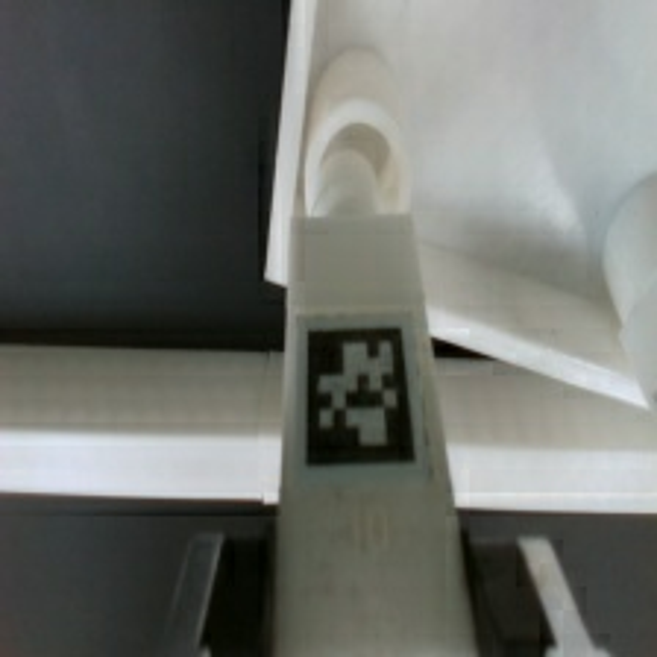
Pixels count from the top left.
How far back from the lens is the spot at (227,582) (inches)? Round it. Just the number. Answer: 3
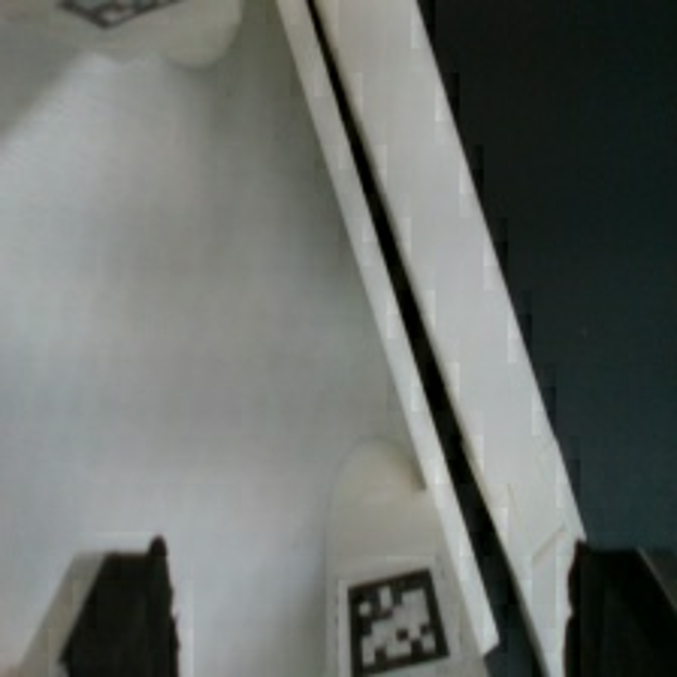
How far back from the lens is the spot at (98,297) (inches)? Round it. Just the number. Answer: 6
